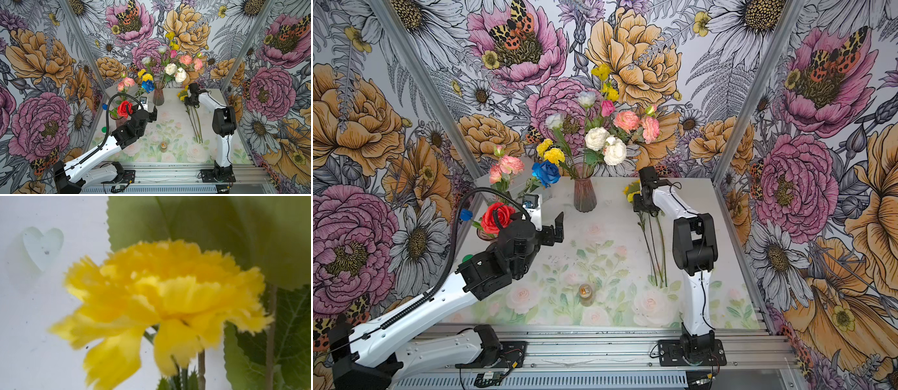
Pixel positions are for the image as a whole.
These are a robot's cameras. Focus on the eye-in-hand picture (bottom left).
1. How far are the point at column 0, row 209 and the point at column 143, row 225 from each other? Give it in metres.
About 0.155 m, straight-line.
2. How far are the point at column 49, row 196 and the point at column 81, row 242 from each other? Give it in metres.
About 0.043 m, straight-line.
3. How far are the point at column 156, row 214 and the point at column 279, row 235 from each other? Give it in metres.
About 0.062 m, straight-line.
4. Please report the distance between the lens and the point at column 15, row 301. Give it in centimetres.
It's about 21.2 cm away.
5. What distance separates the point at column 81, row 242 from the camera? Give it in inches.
The point at column 81, row 242 sits about 7.8 in away.
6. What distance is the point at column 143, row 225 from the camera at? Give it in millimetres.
It's about 120 mm away.
